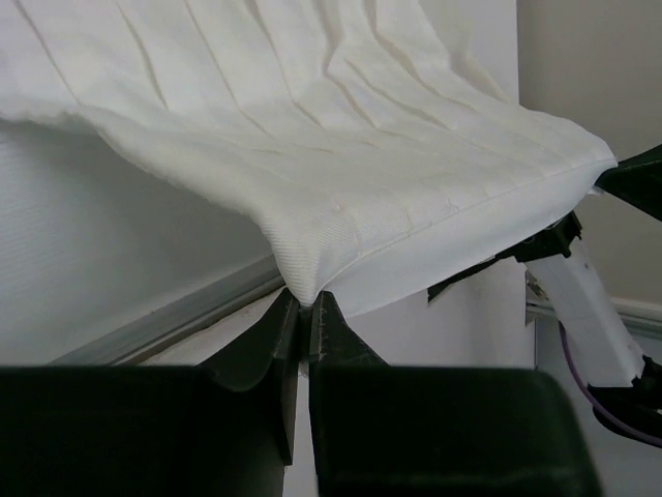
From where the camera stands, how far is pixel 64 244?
0.815 feet

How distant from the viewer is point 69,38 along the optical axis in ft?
0.725

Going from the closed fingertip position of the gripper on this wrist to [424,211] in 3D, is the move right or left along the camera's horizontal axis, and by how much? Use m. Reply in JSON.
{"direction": "right", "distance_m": 0.054}

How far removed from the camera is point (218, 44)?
277 millimetres

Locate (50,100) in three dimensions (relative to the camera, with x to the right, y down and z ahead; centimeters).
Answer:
(-14.5, -8.1, 21.4)

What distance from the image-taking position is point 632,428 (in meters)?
0.469

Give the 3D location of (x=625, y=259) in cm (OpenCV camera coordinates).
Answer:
(54.5, 1.2, 72.4)

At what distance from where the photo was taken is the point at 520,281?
797mm

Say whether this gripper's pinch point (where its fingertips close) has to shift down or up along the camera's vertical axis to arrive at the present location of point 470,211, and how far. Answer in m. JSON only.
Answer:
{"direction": "up", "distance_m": 0.038}

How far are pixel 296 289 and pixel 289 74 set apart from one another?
0.773 ft

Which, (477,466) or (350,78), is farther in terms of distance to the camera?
(350,78)

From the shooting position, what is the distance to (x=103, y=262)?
0.266m

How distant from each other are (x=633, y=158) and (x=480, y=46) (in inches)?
12.61

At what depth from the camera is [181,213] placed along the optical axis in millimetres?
298

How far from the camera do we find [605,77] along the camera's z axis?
0.615 meters

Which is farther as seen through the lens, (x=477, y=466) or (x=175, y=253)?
(x=175, y=253)

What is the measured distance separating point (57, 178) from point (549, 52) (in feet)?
2.372

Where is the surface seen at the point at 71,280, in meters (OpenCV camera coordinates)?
(-0.159, 0.017, 0.254)

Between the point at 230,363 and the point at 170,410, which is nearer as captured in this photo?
the point at 170,410

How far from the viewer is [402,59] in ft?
1.280

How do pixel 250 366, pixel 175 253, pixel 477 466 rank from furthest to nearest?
pixel 175 253 > pixel 250 366 > pixel 477 466

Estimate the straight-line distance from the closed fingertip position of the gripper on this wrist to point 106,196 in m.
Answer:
0.183

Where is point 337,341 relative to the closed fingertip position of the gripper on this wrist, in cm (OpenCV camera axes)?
(0.9, 0.4, -5.6)

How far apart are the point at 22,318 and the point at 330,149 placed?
21.2cm

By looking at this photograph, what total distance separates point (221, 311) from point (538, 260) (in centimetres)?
38.0

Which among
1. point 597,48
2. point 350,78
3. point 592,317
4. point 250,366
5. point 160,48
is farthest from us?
point 597,48

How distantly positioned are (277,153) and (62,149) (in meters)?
0.130
